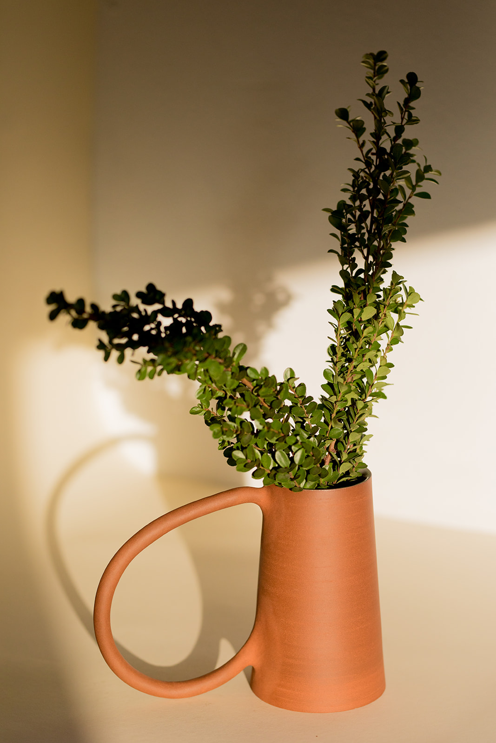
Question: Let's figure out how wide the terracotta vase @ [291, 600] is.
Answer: roughly 10.1 inches

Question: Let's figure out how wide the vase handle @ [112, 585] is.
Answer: roughly 5.6 inches

